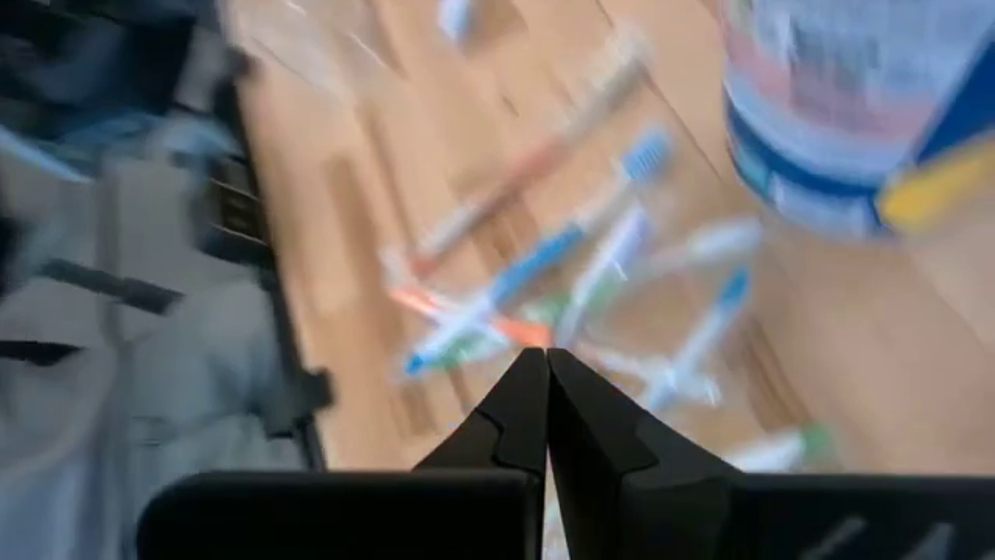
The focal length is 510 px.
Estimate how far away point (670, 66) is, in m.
0.281
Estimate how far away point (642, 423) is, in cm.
7.1
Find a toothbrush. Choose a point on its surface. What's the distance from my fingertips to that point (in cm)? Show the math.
Where the fingertips would meet: pixel (546, 368), depth ≈ 10.9 cm
Toothbrush: pixel (641, 165), depth ≈ 26.6 cm
Forward = object depth − fingertip depth = 26.6 − 10.9 = 15.7 cm
Right of the fingertips ≈ 6.6 cm
Down from the fingertips ≈ -8.0 cm
Total distance = √(forward² + right² + down²) = √(15.7² + 6.6² + (-8.0)²) = 18.8 cm
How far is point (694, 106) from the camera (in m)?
0.269
